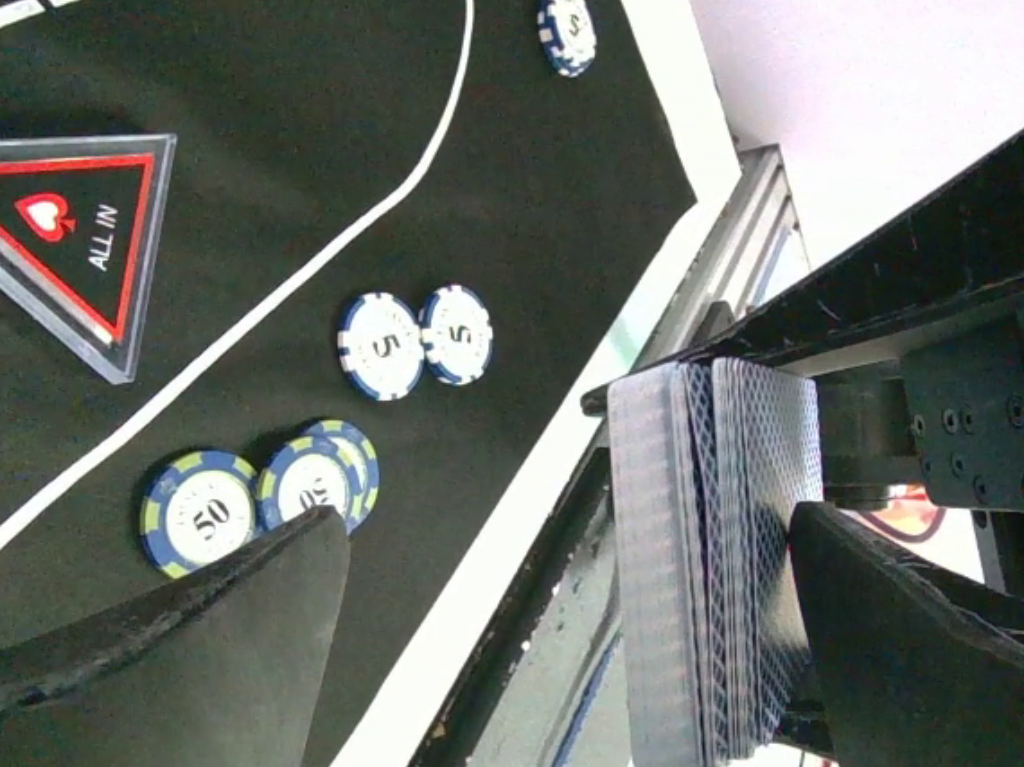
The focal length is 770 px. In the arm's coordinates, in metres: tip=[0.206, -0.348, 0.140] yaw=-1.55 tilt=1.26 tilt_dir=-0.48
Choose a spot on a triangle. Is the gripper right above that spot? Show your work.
Triangle: at (45, 205)
Where the gripper would land: (560, 515)
Gap right in the image ≈ -0.045 m
Gap up in the image ≈ 0.076 m
Image right, in the arm's axes = (cos(yaw), sin(yaw)) = (cos(-1.55), sin(-1.55)) = (0.021, -1.000)
Image up, in the arm's axes = (-sin(yaw), cos(yaw)) = (1.000, 0.021)
Move = gap right · image right + gap up · image up = -0.045 · (0.021, -1.000) + 0.076 · (1.000, 0.021) = (0.075, 0.047) m
Target = tip + move = (0.206, -0.348) + (0.075, 0.047) = (0.281, -0.301) m
Distance to move = √(0.075² + 0.047²) = 0.089 m
Lined up (within 0.02 m)? 0.089 ≥ 0.02, so no
